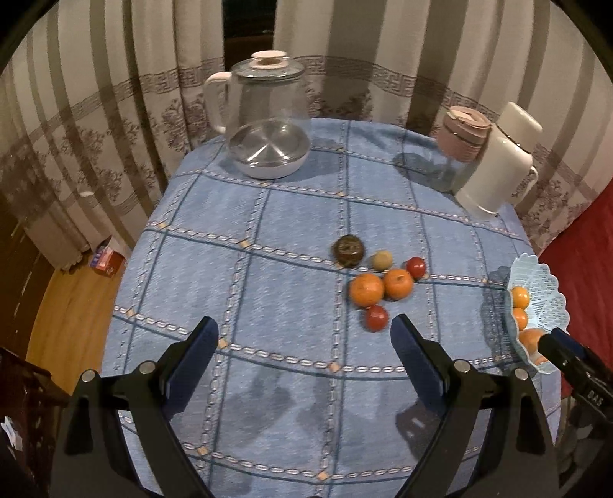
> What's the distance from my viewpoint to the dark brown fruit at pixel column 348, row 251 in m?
0.30 m
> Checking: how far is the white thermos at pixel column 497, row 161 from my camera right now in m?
0.29 m
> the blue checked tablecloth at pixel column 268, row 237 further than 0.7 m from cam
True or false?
false
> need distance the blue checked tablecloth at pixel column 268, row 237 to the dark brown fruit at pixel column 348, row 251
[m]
0.11 m
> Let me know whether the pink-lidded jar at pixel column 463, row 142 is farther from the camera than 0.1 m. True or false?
true
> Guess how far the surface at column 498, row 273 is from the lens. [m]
0.32 m
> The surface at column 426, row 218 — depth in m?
0.36 m
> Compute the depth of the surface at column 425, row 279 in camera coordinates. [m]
0.30 m
